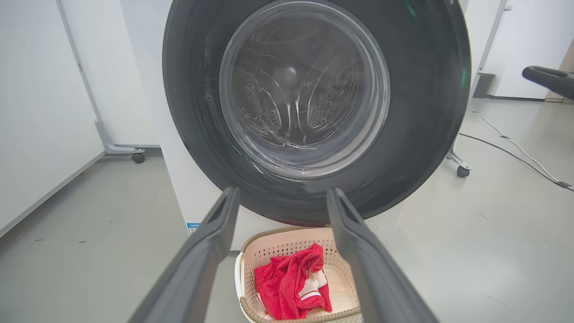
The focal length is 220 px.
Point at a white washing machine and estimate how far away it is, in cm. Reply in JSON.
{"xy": [307, 91], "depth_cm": 47.1}
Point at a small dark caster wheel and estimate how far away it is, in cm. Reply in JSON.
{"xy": [463, 172], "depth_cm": 106.3}
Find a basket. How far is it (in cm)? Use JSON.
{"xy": [278, 242], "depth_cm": 56.6}
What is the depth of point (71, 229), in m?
0.737
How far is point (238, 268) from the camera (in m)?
0.434
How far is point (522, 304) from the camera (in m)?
0.524
